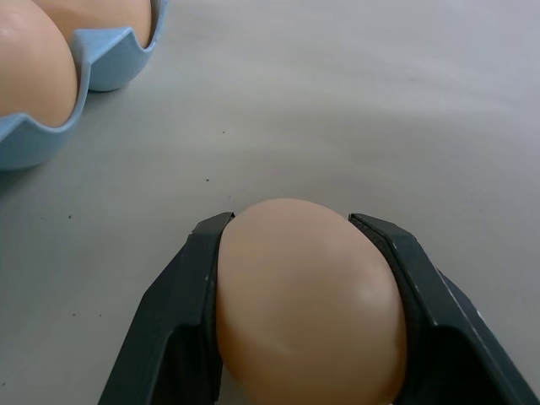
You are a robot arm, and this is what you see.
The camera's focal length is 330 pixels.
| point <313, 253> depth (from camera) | 3 inches |
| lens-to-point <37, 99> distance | 3 inches |
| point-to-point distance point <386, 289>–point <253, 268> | 1 inch |
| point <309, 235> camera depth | 3 inches |
